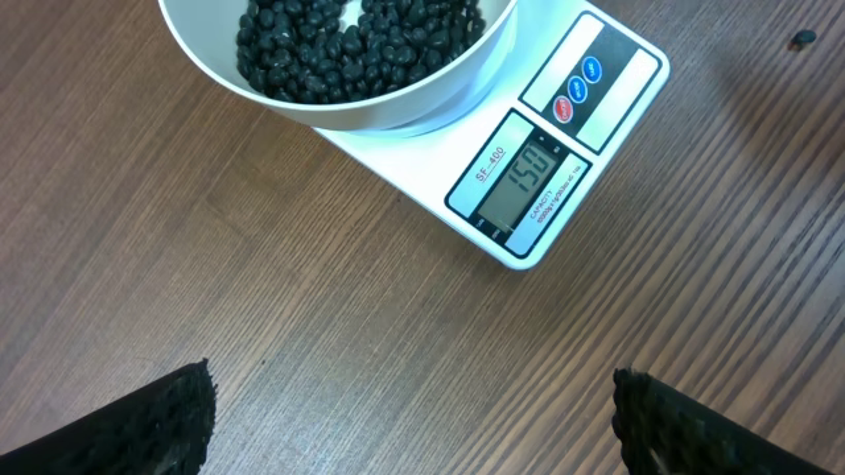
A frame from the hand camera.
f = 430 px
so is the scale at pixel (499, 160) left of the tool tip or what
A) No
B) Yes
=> A) No
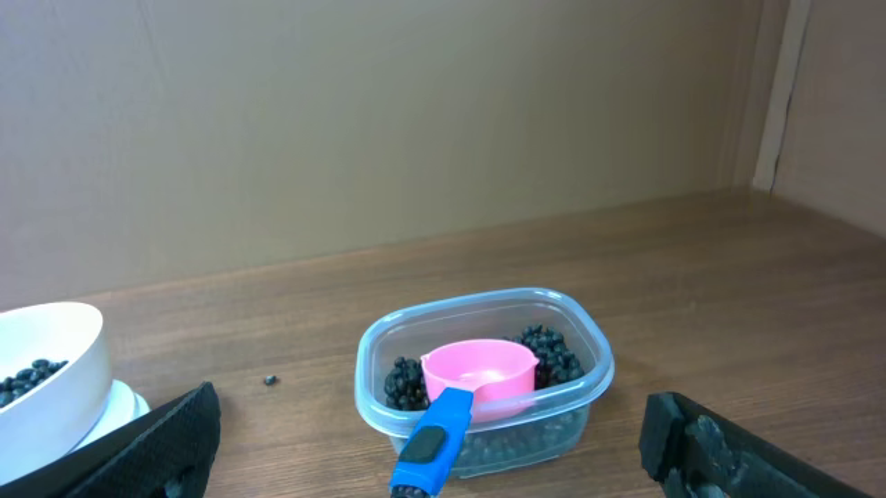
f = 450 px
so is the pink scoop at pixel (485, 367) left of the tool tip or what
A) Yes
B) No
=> B) No
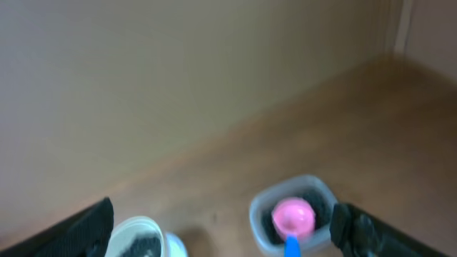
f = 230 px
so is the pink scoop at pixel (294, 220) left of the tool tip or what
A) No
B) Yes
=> A) No
